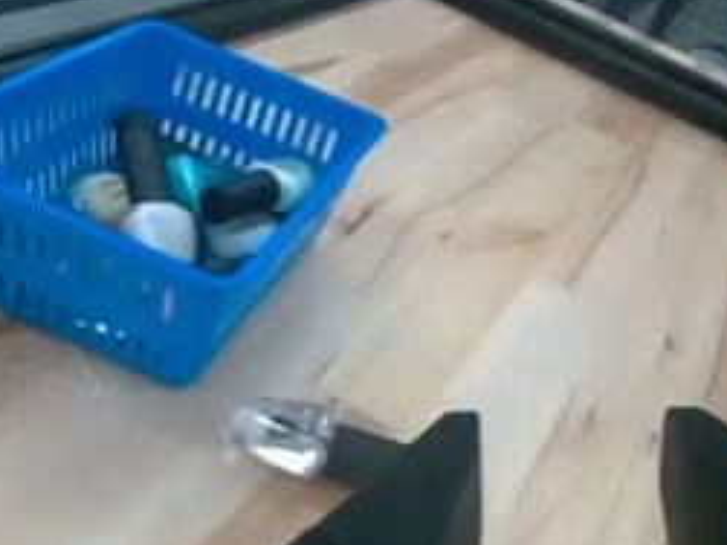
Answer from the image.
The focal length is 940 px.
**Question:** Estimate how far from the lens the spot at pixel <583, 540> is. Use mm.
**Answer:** 318 millimeters

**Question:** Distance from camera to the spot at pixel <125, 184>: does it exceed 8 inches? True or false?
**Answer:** true

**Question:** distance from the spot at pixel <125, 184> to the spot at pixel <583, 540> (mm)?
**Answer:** 222 millimeters

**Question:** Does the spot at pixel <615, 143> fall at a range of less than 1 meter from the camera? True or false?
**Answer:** true

